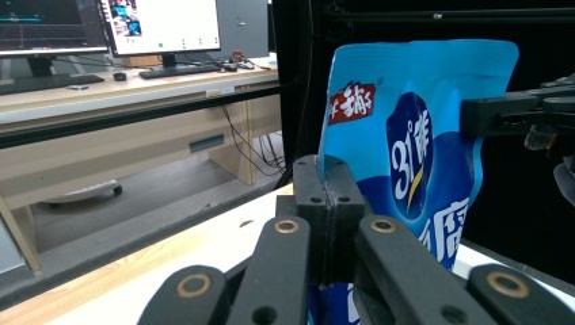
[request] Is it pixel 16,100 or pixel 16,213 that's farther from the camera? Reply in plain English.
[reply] pixel 16,213
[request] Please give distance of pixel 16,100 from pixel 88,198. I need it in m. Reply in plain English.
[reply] My estimate is 0.86 m.
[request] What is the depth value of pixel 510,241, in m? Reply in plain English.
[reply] I'd say 1.18 m.
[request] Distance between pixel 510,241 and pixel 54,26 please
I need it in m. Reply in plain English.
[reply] 2.21 m or so.
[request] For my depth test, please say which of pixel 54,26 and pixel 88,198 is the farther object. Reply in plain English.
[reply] pixel 88,198
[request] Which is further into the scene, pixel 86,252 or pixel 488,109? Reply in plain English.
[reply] Pixel 86,252 is further away.
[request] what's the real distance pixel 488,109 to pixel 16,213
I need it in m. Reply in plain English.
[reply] Best guess: 1.74 m.
